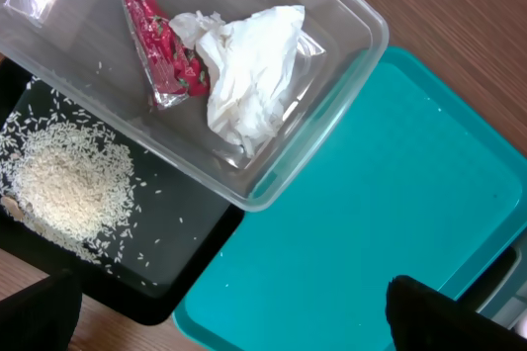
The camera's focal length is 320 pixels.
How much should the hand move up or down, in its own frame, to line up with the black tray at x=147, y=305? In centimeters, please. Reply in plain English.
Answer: Move 23.8 cm down.
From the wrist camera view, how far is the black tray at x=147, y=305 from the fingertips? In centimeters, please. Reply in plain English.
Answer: 33.1 cm, roughly.
